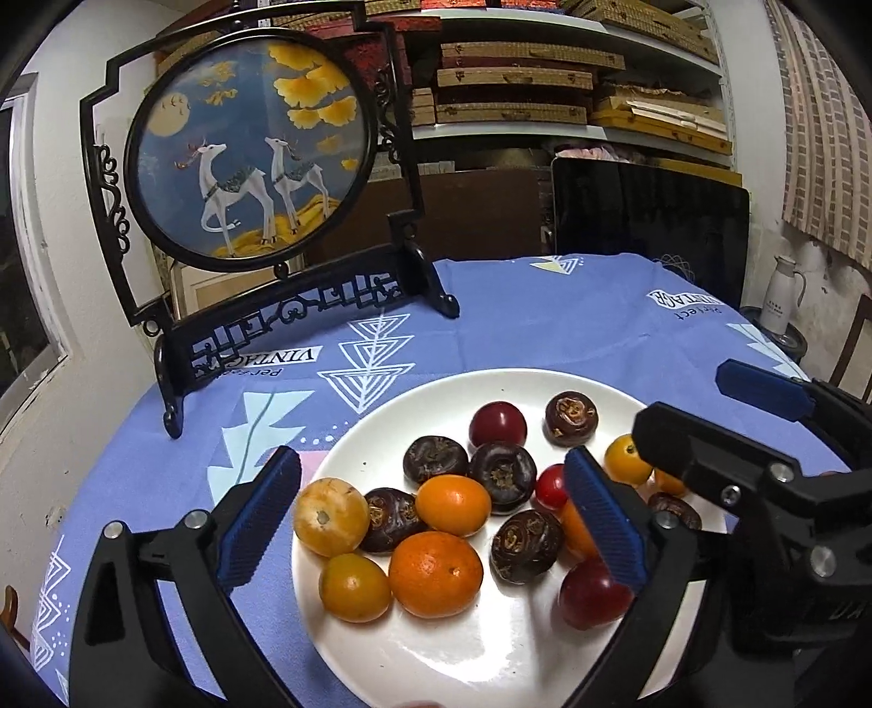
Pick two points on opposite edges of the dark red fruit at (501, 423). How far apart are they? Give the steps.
True span ≈ 3.8 cm
Endpoints: (470, 424), (526, 423)
Span in the image = √((526 − 470)² + (424 − 423)²) = 56 px
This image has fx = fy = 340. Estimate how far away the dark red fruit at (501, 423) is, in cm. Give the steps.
Distance = focal length × true span / span in the image = 340 × 3.8 / 56 = 23.1 cm
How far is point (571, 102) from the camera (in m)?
0.857
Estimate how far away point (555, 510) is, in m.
0.171
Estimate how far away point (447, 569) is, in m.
0.131
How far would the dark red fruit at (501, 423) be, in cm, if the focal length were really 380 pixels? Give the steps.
Distance = focal length × true span / span in the image = 380 × 3.8 / 56 = 25.8 cm
